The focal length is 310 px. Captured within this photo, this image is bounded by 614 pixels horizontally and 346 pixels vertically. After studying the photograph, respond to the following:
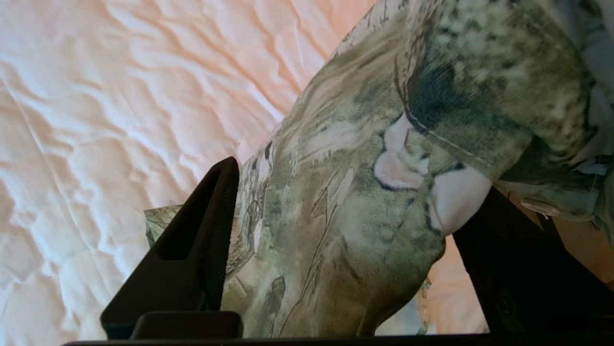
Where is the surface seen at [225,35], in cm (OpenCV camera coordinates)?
(-12.4, -21.3, 46.9)

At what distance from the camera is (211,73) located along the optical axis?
17.77 inches

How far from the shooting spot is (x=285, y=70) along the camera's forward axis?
483mm

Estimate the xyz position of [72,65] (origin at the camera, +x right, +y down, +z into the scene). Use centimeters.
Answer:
(-30.7, -14.5, 40.4)

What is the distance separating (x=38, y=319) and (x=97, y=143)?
21.0 centimetres

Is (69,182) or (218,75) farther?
(218,75)

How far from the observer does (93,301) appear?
1.174ft

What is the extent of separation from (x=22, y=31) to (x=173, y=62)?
180 mm

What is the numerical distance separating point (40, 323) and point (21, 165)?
7.16 inches

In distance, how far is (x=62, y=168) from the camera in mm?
378

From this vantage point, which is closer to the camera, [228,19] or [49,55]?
[49,55]

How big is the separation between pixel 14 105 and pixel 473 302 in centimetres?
69.0

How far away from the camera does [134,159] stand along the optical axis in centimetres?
40.3

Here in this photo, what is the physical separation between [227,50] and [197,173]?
0.629ft

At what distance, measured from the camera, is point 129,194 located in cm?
39.2

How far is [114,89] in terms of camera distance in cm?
41.3

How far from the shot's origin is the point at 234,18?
1.569 feet

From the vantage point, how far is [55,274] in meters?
0.354

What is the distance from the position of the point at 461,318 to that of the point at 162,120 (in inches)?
20.88

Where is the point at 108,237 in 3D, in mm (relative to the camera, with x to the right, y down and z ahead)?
(-242, 75, 375)
